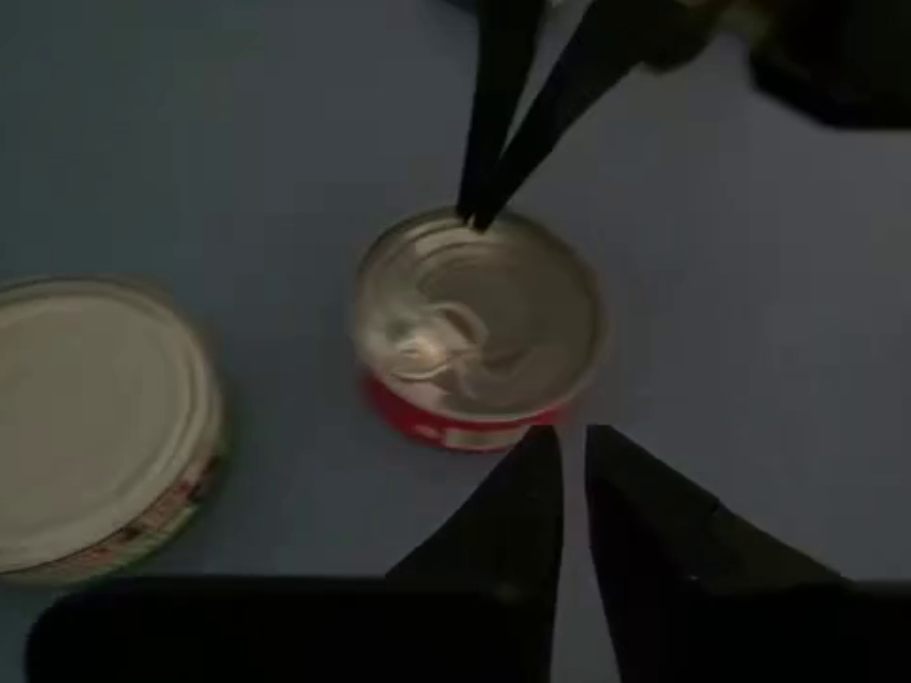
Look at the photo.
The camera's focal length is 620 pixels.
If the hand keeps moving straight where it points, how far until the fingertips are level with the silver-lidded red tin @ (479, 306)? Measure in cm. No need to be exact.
Looks like 10 cm.
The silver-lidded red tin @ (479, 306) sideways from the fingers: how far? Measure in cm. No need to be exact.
Around 2 cm left.
